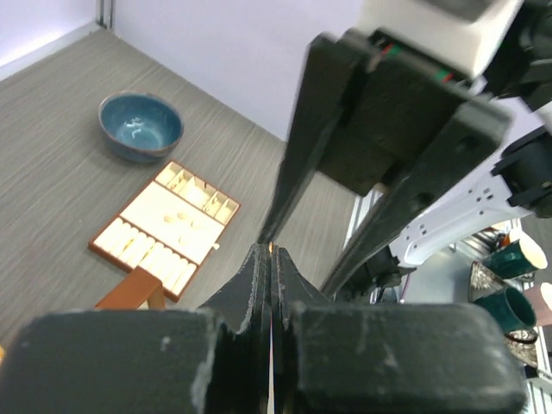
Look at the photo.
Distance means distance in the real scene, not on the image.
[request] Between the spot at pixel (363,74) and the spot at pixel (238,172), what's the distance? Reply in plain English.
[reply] Somewhere around 56.2 cm.
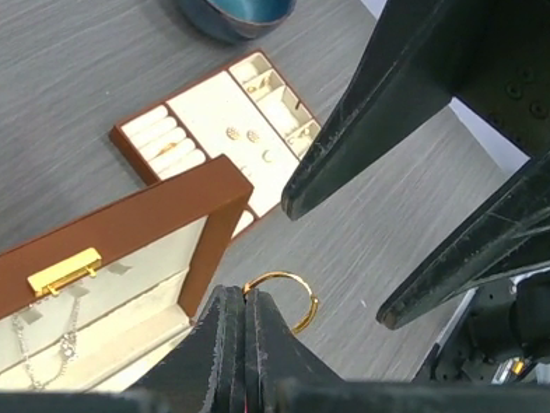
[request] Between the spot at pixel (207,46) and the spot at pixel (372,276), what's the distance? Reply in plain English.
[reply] Somewhere around 31.9 cm.
